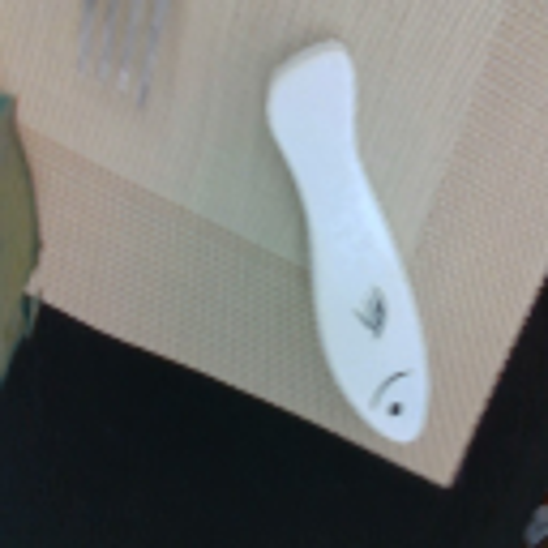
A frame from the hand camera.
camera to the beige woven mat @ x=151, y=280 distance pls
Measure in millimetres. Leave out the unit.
173

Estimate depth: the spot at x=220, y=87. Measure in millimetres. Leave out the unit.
154

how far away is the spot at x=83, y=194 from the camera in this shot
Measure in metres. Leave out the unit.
0.164

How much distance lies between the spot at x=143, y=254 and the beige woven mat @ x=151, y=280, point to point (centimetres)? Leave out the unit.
0.7

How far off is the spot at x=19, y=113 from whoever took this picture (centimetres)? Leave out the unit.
15.6

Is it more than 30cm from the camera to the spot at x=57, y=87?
no

